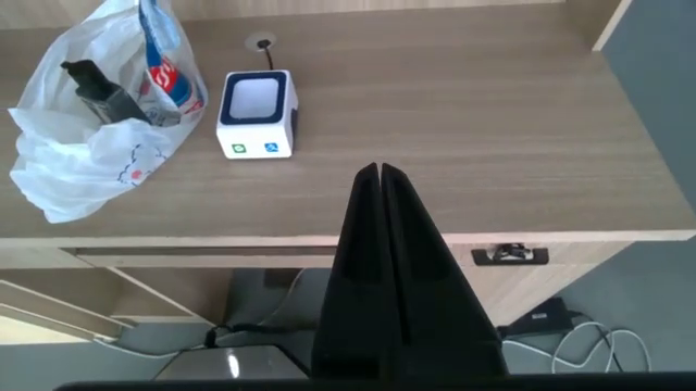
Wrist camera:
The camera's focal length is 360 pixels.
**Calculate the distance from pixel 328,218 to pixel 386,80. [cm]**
27.2

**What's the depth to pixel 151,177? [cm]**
49.3

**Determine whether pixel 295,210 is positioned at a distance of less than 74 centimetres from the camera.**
Yes

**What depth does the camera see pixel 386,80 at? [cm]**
58.7

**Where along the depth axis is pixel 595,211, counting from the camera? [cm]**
45.2

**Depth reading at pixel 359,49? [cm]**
63.6

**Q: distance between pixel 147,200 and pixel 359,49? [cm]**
42.6

